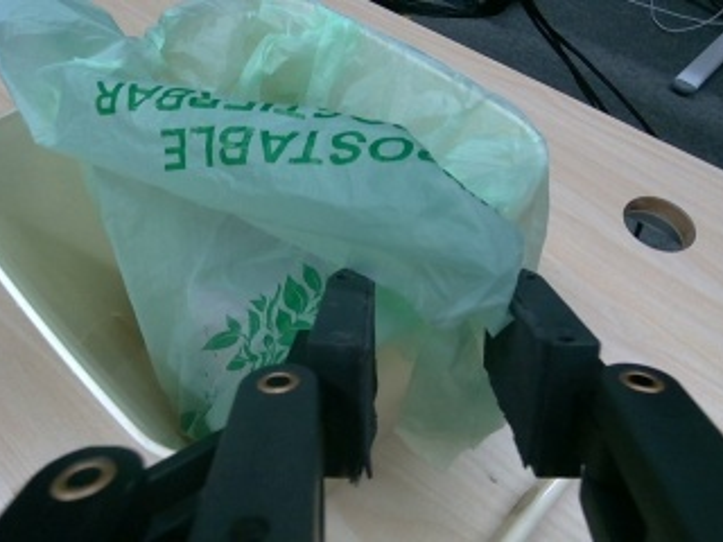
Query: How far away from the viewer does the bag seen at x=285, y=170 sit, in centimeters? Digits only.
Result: 9.3
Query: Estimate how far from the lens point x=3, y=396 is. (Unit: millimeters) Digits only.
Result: 270
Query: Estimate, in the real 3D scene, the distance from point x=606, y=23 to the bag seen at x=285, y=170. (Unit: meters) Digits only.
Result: 1.921
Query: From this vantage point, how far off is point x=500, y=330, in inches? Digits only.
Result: 3.6
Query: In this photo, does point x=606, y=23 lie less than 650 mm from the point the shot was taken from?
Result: no
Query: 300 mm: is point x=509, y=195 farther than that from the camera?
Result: no
